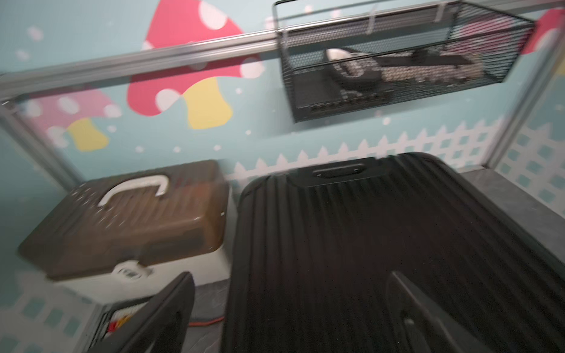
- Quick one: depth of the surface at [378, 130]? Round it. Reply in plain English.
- From the look of it, the surface at [378, 130] is 57 cm from the camera.
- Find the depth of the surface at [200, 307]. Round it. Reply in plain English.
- In camera coordinates, the surface at [200, 307] has a depth of 45 cm.
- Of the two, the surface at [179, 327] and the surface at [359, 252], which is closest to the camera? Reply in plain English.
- Of the surface at [179, 327] and the surface at [359, 252], the one in front from the camera's view is the surface at [179, 327].
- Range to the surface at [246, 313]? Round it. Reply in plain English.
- Measured from the camera, the surface at [246, 313] is 24 cm away.
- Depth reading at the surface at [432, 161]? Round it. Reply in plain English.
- The photo places the surface at [432, 161] at a depth of 38 cm.
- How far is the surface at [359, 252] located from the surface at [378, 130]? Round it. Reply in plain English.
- The actual distance between the surface at [359, 252] and the surface at [378, 130] is close to 40 cm.
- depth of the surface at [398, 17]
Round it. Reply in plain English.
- The camera is separated from the surface at [398, 17] by 39 cm.
